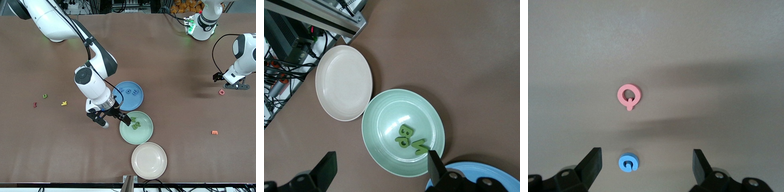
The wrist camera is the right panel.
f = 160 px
the small blue round letter near <628, 163> width:
3.3 cm
the pink letter near <629, 96> depth from viewpoint:
22.7 cm
